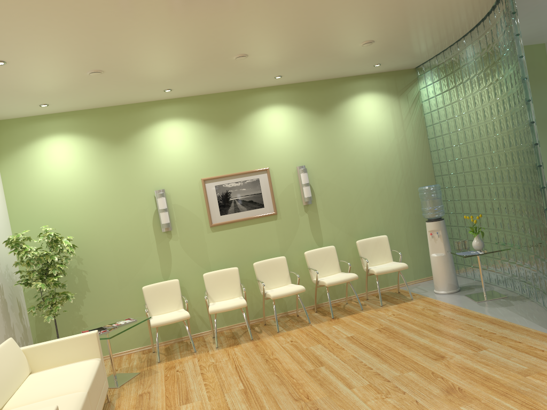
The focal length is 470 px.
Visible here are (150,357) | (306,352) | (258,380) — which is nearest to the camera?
(258,380)

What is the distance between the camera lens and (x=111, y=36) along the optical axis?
13.3 ft

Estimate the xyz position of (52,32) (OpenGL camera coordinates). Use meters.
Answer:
(-1.75, 1.36, -3.75)

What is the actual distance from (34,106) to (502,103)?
5.53 m

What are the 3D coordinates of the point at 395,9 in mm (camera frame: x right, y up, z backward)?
(1190, 1918, -4640)

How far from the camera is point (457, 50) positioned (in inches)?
250

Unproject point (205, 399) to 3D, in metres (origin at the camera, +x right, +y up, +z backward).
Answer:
(-0.63, -1.82, -4.45)

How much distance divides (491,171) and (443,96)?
149cm

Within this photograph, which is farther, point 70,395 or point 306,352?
point 306,352

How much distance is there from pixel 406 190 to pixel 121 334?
4702 millimetres

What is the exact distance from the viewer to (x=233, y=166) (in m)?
6.81

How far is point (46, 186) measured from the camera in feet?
20.4

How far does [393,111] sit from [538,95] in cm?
273

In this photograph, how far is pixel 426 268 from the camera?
7496mm

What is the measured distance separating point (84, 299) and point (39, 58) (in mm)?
3322

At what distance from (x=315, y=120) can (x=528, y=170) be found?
311 centimetres

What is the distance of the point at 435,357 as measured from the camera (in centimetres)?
445

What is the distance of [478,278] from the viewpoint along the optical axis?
22.6 ft

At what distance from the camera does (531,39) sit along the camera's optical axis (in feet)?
25.0

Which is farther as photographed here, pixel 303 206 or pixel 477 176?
pixel 303 206

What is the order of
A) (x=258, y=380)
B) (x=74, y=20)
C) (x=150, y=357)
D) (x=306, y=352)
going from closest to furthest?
(x=74, y=20)
(x=258, y=380)
(x=306, y=352)
(x=150, y=357)

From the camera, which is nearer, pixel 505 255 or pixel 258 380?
pixel 258 380

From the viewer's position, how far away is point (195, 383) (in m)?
4.91
